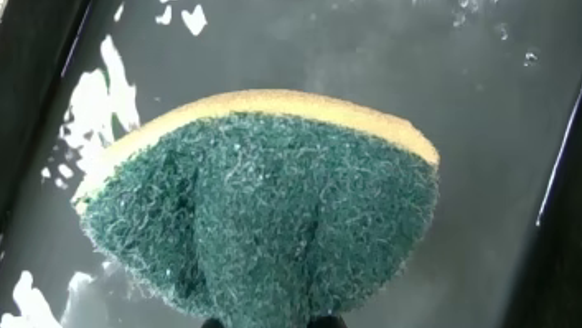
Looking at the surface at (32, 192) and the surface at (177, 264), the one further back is the surface at (32, 192).
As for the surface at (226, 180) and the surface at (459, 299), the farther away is the surface at (459, 299).
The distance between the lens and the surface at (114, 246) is 8.4 centimetres.
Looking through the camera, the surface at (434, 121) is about 18.6 centimetres away.
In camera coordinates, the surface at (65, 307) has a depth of 18.2 centimetres.
